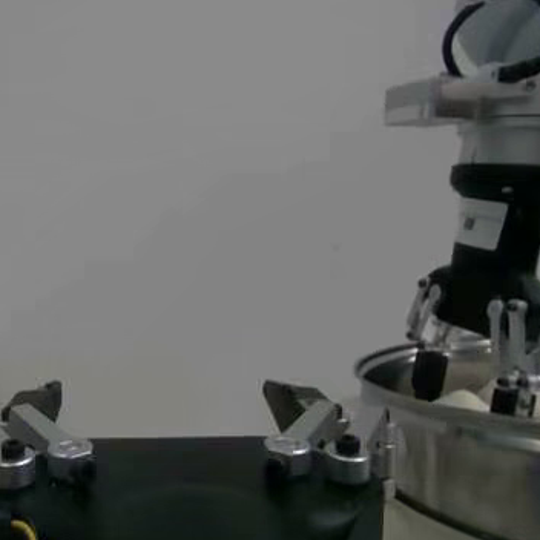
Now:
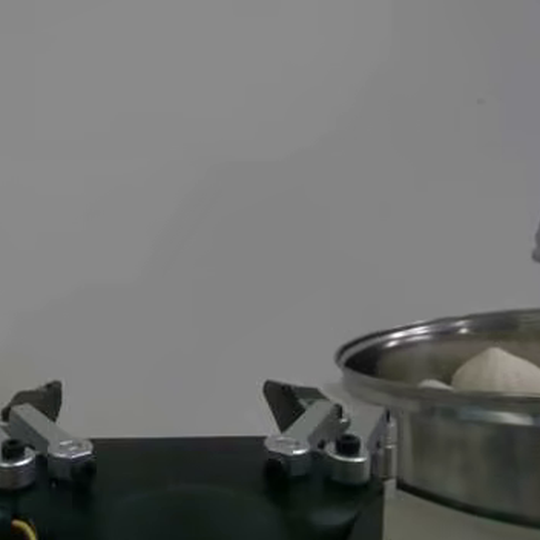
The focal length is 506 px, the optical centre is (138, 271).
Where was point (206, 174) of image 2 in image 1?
[224, 173]
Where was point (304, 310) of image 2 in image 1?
[317, 319]
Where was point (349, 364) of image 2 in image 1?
[368, 377]
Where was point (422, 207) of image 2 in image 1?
[444, 220]
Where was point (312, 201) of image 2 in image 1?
[331, 208]
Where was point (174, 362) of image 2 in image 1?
[180, 364]
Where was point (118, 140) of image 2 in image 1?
[136, 134]
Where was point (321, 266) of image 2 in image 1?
[337, 274]
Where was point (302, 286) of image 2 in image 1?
[316, 294]
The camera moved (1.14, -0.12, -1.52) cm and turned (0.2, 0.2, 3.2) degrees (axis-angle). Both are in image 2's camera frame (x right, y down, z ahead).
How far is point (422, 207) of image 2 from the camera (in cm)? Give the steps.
Match in image 1: (444, 220)
Lens distortion: small
Without the rotation = (444, 220) rotated by (-0.2, -0.2, -3.2) degrees = (438, 205)
Disparity in x = 438 − 422 = 16 px
Pixels from centre = 438 − 138 = 300 px
Depth = (focal length × move right − pixels from centre × move ahead) / disparity = (506 × 1.14 − 300 × (-1.52)) / 16 = (576.84 − (-456)) / 16 = 1032.84 / 16 = 64.6 cm
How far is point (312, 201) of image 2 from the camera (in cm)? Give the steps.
Match in image 1: (331, 208)
Lens distortion: small
Without the rotation = (331, 208) rotated by (-0.2, -0.2, -3.2) degrees = (325, 199)
Disparity in x = 325 − 312 = 13 px
Pixels from centre = 325 − 138 = 187 px
Depth = (focal length × move right − pixels from centre × move ahead) / disparity = (506 × 1.14 − 187 × (-1.52)) / 13 = (576.84 − (-284.24)) / 13 = 861.08 / 13 = 66.2 cm
